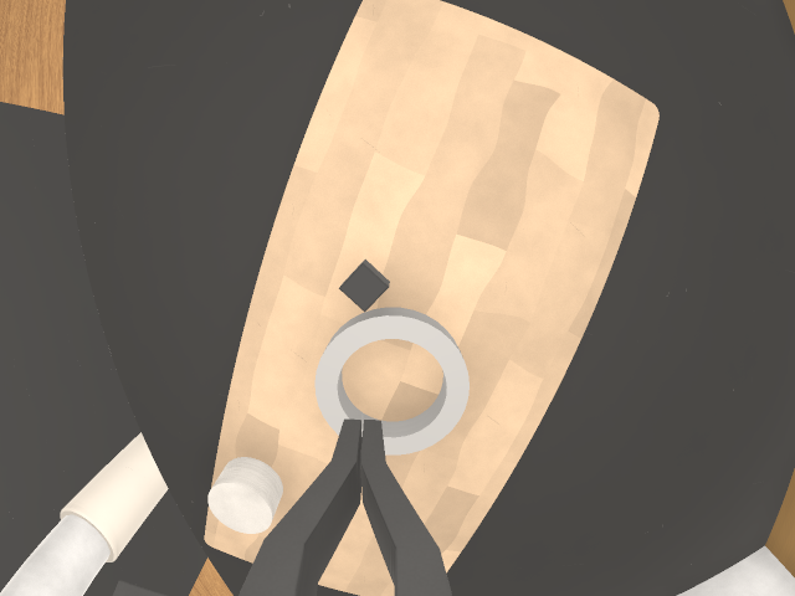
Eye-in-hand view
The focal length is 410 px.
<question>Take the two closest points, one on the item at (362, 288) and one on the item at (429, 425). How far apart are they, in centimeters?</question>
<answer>0.4 centimeters</answer>
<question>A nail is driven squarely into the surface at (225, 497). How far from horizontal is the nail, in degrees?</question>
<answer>90°</answer>
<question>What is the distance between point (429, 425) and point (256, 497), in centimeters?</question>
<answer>14.9 centimeters</answer>
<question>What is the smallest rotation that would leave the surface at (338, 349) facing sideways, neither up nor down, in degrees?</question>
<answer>89°</answer>
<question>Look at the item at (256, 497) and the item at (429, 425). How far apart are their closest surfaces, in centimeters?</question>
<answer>8.3 centimeters</answer>
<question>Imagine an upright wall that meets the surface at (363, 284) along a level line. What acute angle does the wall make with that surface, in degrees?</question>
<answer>90°</answer>
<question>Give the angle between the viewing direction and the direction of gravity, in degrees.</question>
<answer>12°</answer>
